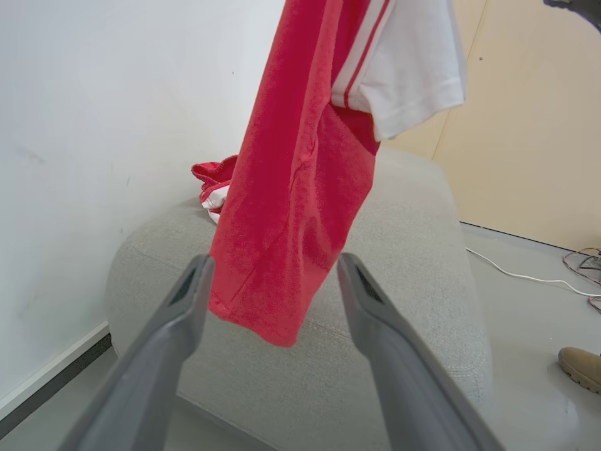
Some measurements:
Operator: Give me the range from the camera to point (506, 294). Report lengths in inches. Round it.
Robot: approx. 44 in
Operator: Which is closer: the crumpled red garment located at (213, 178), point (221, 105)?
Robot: the crumpled red garment located at (213, 178)
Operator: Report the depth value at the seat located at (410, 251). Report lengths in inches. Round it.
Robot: approx. 19 in
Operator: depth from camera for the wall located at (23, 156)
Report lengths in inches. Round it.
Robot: approx. 15 in
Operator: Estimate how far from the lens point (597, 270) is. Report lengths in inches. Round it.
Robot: approx. 55 in
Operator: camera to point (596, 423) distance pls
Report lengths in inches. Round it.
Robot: approx. 27 in
